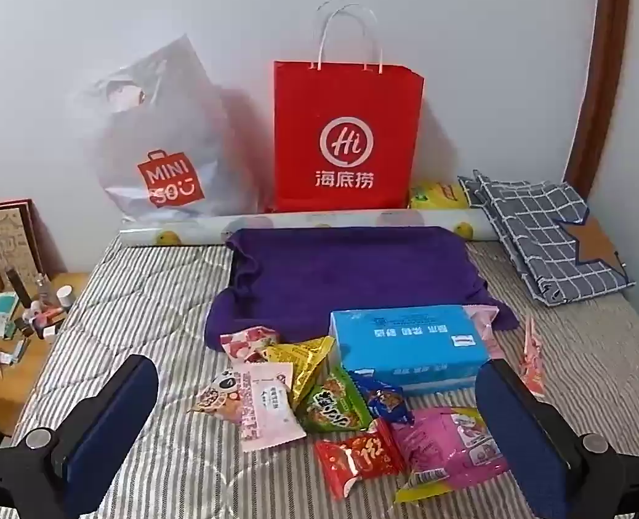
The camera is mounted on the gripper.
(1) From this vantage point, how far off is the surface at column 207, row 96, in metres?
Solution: 0.503 metres
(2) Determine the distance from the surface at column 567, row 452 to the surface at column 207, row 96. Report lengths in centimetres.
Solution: 56.8 centimetres
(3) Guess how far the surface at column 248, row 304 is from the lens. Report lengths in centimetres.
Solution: 47.5 centimetres
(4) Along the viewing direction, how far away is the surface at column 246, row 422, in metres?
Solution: 0.294 metres
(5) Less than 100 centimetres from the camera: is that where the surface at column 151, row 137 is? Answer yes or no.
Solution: Yes
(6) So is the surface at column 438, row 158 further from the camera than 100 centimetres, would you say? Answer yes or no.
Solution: No
